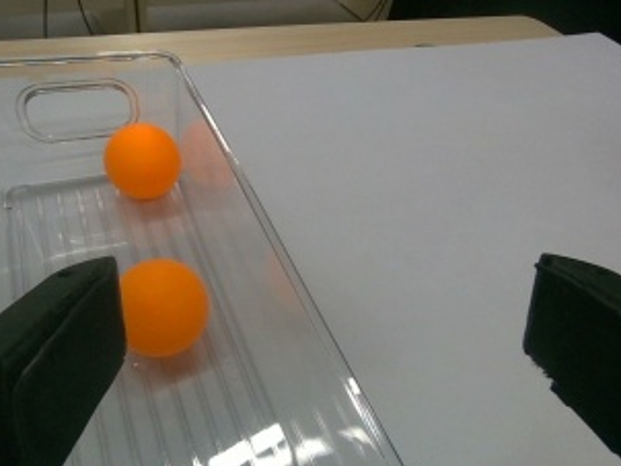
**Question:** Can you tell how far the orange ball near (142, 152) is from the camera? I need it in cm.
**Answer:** 22.6 centimetres

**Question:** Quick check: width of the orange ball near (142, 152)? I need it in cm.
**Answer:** 3.7 centimetres

